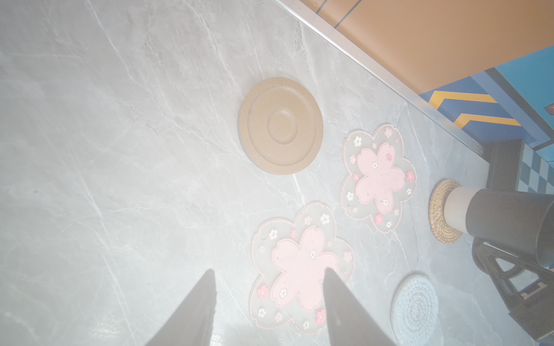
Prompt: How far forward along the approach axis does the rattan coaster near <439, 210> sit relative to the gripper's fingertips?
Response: ~0.205 m

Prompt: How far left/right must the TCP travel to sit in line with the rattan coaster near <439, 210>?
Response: 0.296 m to the right

